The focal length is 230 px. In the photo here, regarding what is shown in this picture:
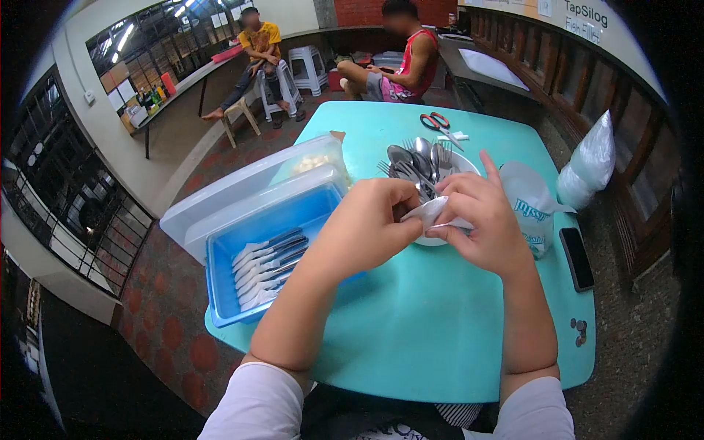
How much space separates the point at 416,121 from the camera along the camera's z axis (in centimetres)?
66.8

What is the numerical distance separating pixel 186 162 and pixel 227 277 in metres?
2.164

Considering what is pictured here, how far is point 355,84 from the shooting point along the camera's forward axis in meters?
1.282

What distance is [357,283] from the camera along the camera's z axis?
1.354 feet

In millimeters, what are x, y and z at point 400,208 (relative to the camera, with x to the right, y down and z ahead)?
(57, -18, 225)

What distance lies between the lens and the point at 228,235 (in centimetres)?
43.7

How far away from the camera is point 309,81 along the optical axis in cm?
233.6

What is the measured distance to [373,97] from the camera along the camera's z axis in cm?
119.4

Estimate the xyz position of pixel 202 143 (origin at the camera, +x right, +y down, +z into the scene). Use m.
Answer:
(-1.546, -0.906, 1.970)

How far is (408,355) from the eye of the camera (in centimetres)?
32.1

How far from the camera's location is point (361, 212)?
0.187 m

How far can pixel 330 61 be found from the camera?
2249mm

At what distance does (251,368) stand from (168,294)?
1532 mm

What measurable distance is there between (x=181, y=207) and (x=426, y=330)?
1.417ft

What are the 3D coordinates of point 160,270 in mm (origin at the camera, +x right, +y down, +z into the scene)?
(-1468, 353, 1327)
